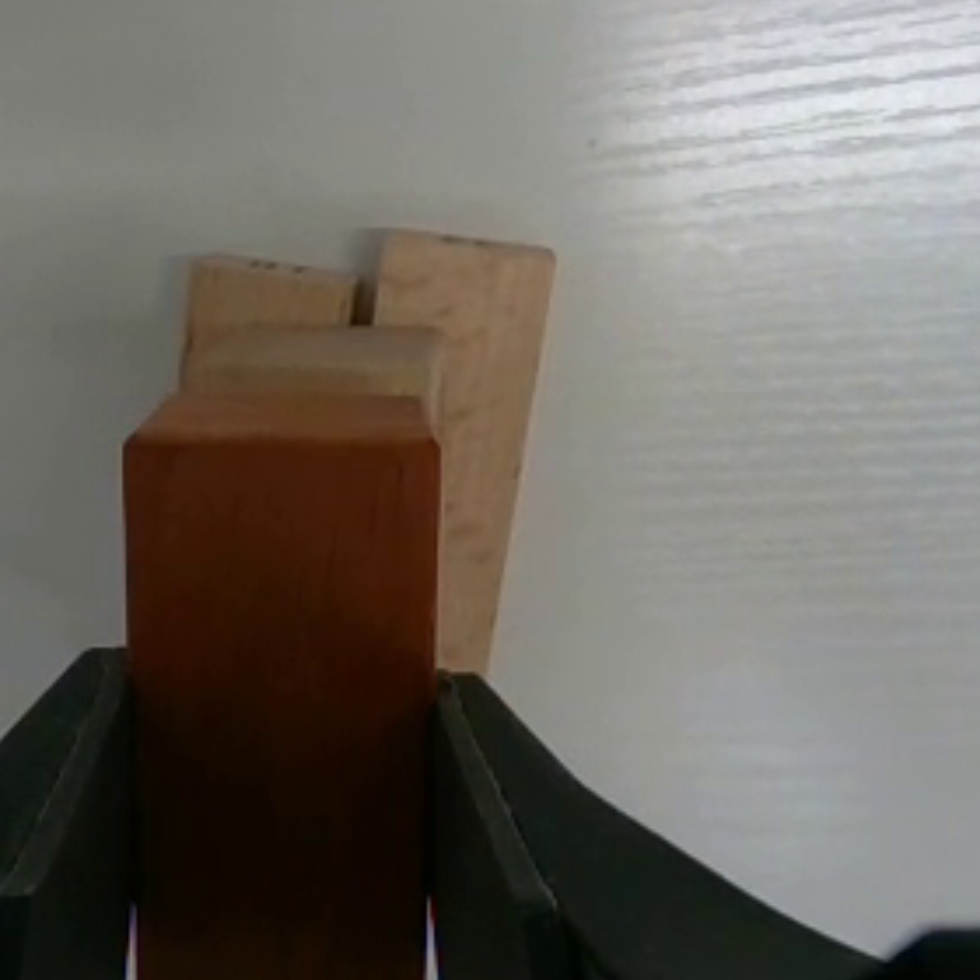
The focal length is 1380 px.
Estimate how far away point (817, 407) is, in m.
0.207
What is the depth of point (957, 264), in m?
0.199
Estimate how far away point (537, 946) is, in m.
0.079
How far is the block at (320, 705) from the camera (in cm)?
13.1
